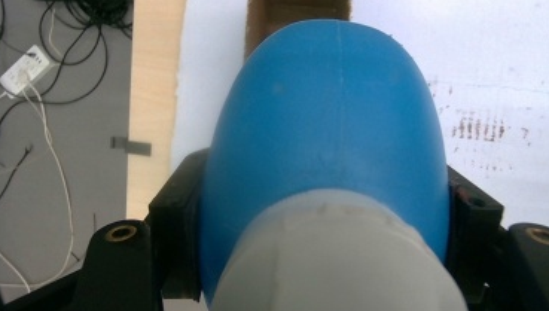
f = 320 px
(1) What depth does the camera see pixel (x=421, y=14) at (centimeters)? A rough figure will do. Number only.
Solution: 45
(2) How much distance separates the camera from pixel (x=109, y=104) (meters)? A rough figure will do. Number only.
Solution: 1.20
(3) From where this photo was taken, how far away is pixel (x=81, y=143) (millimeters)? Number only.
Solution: 1234
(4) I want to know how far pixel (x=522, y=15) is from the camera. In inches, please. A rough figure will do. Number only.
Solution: 17
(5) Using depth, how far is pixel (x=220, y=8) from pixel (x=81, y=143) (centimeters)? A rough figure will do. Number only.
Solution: 102
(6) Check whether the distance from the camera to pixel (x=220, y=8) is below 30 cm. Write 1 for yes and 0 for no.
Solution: 0
